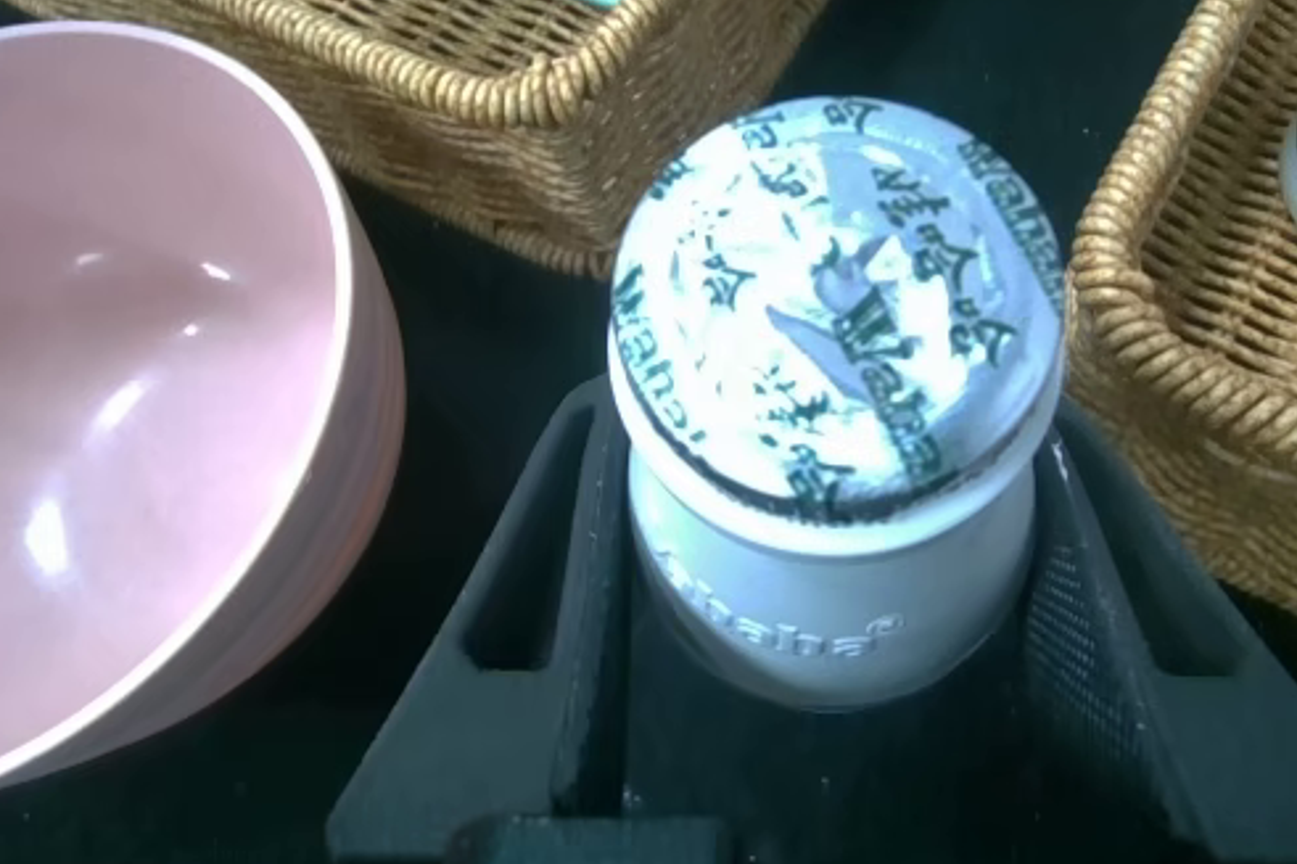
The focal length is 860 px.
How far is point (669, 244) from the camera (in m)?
0.077
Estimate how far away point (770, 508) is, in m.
0.074
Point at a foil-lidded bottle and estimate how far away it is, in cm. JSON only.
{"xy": [838, 339], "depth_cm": 7.2}
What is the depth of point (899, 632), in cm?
9.4
